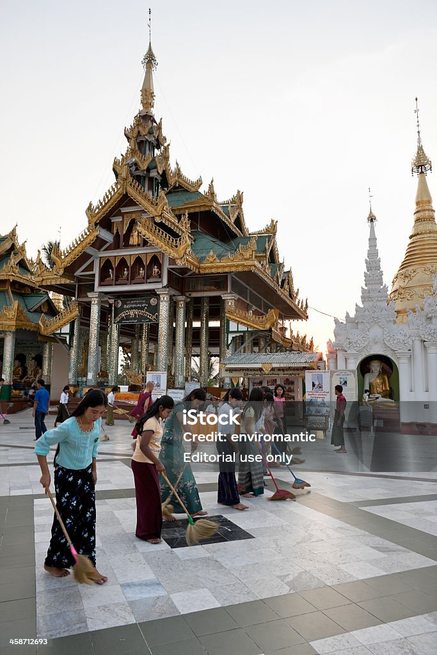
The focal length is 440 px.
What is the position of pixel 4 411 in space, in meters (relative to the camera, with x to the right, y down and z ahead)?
(-10.46, 4.12, 21.55)

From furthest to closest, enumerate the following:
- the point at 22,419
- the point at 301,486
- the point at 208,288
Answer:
the point at 208,288 → the point at 22,419 → the point at 301,486

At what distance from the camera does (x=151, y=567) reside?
3.77 m

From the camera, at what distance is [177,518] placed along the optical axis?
17.5 ft

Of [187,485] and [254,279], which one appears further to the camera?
[254,279]

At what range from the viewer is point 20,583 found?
3430 millimetres

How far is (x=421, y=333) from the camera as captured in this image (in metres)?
14.6

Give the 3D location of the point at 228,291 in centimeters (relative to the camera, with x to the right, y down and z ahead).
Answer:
(48, -176, 2186)

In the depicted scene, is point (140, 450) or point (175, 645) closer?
point (175, 645)

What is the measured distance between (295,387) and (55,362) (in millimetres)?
16579

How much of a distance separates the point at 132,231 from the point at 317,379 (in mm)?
13715

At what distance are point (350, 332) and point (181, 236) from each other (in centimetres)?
930

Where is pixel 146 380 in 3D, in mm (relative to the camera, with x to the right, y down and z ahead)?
(-3396, 2510, 20672)

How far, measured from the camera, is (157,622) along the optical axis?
113 inches

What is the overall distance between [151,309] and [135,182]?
6.44 m

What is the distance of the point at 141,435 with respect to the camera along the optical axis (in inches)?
176

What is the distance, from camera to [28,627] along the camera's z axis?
9.16 ft

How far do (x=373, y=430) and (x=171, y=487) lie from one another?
7.03 metres

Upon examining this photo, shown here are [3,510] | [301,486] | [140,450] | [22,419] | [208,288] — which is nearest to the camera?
[140,450]

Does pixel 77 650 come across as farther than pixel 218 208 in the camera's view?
No

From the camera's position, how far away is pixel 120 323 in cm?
2256

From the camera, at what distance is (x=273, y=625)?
2.84 metres

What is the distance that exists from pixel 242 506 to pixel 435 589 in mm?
2651
